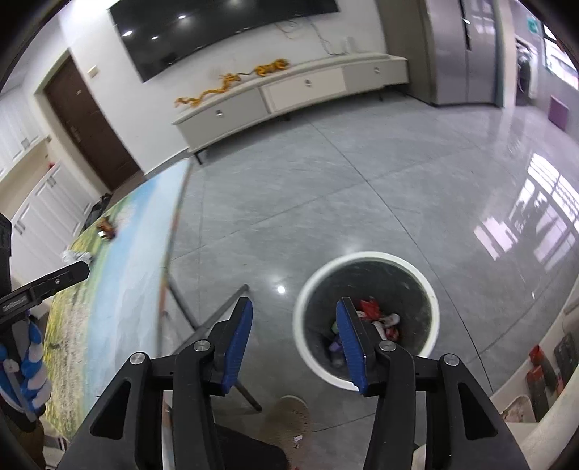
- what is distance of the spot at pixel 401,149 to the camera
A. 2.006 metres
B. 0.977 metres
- B.
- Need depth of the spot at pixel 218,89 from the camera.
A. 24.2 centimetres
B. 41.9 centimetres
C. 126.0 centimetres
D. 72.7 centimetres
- C.
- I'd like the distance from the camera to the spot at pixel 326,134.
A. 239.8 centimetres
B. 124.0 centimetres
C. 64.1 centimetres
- B.
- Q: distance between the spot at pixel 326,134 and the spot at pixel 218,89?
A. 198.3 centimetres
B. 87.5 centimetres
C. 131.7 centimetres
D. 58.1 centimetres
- B.
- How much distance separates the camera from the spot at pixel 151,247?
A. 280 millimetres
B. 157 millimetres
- A.
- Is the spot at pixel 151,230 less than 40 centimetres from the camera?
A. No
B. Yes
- B.
